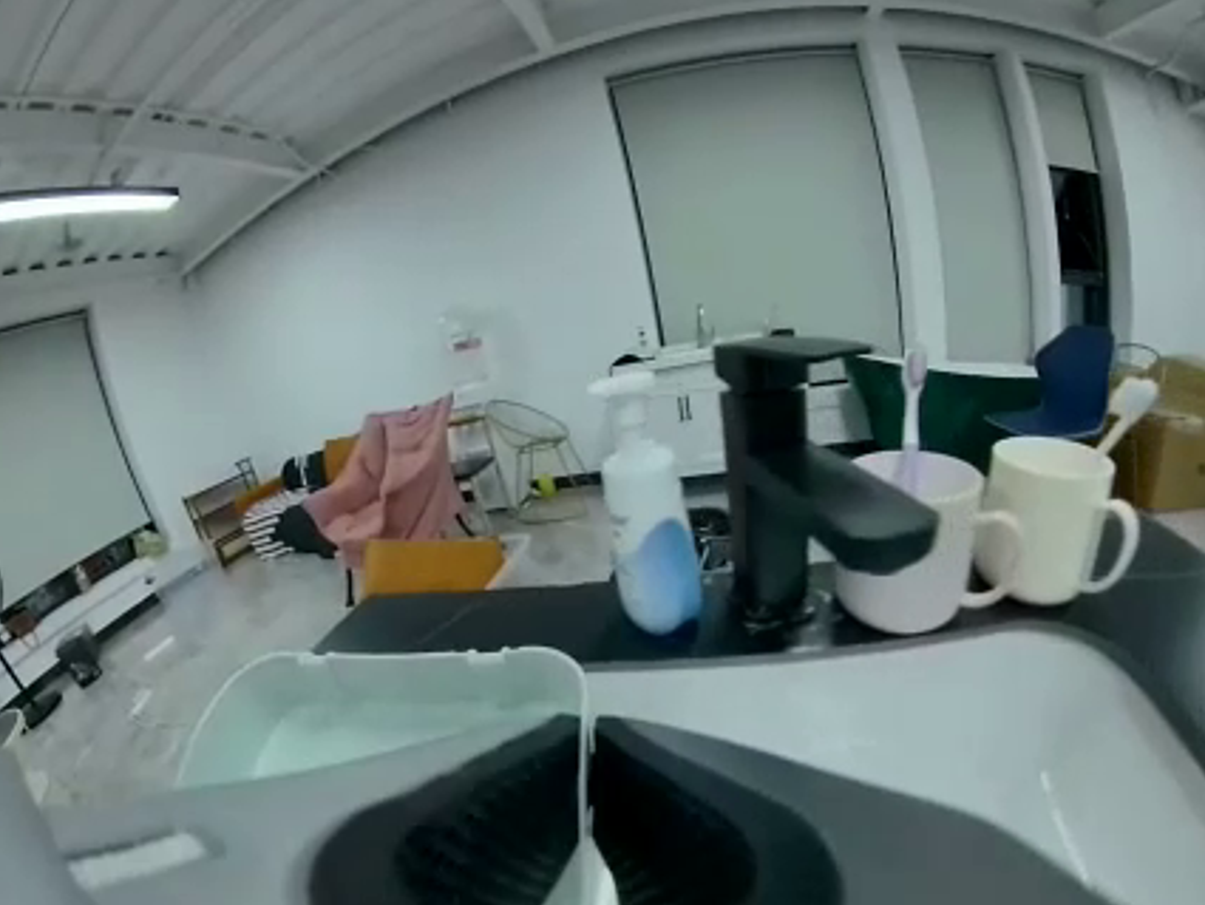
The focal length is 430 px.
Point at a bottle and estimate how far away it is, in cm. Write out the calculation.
Position in the image: (653, 540)
Edge pixels: (614, 376), (670, 631)
Size in the image = sqrt((670 - 614)^2 + (631 - 376)^2) = 261 px
Actual size ≈ 16.2 cm
Distance from the camera = focal length * actual size / size in the image = 430 * 16.2 / 261 = 26.7 cm
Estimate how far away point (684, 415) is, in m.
2.17
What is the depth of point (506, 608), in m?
0.37
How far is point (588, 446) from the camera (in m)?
2.83
